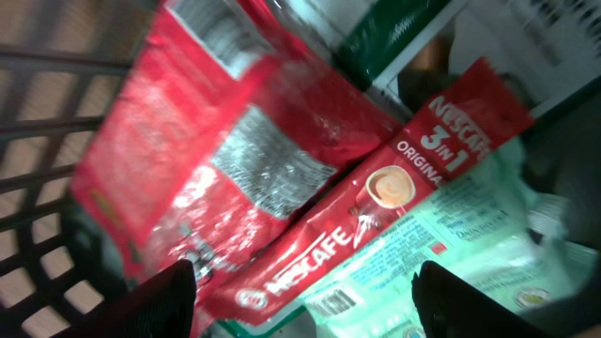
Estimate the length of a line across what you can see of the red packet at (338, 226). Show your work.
True span ~ 15.6 cm
Edge pixels: (227, 318), (507, 90)
Span in the image = sqrt((507 - 227)**2 + (318 - 90)**2) = 361 px
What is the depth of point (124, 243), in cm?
17.5
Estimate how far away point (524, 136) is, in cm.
12.4
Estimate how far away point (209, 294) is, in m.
0.148
